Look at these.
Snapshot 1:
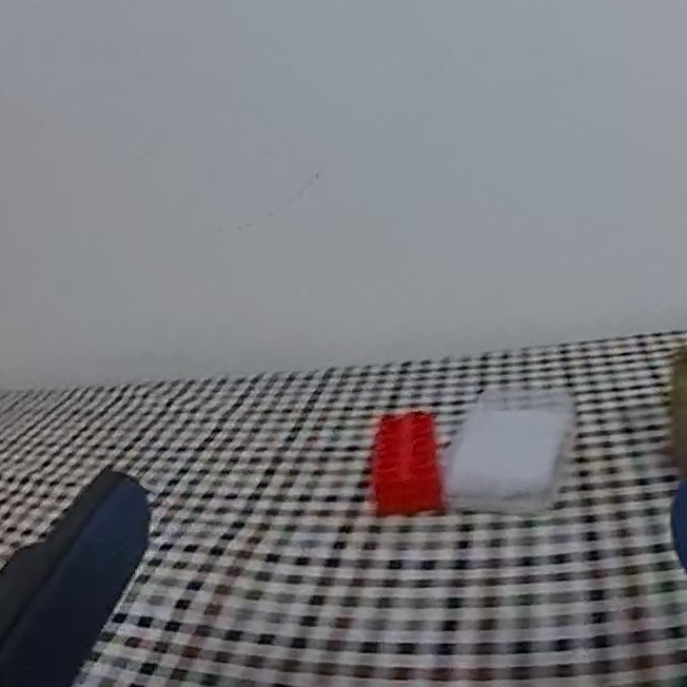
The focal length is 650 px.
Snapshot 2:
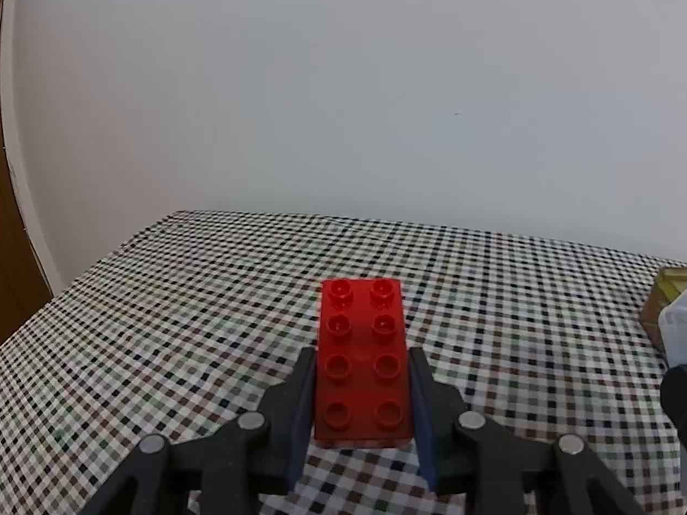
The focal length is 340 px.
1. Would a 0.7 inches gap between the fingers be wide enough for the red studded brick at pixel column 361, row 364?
No.
